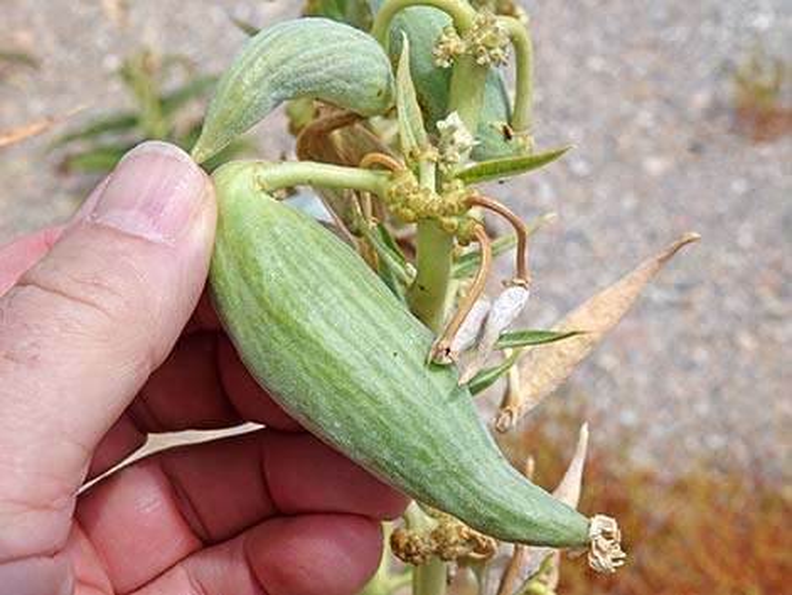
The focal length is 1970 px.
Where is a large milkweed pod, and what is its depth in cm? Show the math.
Position in the image: (363, 368)
Edge pixels: (214, 176), (558, 546)
Size in pixels = sqrt((558 - 214)**2 + (546 - 176)**2) = 505 px
Actual size ~ 8.2 cm
Depth = focal length * actual size / size in pixels = 1970 * 8.2 / 505 = 32.0 cm
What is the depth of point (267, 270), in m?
0.318
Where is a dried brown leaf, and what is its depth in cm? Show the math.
Position in the image: (580, 346)
Edge pixels: (496, 427), (688, 233)
Size in pixels = sqrt((688 - 496)**2 + (427 - 233)**2) = 273 px
Actual size ~ 5.4 cm
Depth = focal length * actual size / size in pixels = 1970 * 5.4 / 273 = 39.0 cm
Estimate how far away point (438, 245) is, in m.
0.331
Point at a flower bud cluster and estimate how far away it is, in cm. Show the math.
Position in the image: (428, 203)
Edge pixels: (386, 199), (465, 208)
Size in pixels = sqrt((465 - 386)**2 + (208 - 199)**2) = 80 px
Actual size ~ 1.3 cm
Depth = focal length * actual size / size in pixels = 1970 * 1.3 / 80 = 32.0 cm
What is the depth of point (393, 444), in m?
0.315
